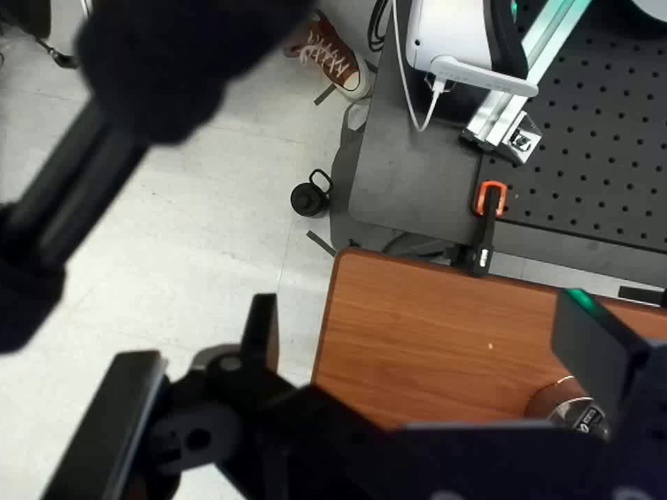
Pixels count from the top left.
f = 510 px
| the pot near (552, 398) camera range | 55.6 centimeters |
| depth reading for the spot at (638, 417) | 9.1 centimeters |
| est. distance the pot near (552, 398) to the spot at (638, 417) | 51.7 centimeters |
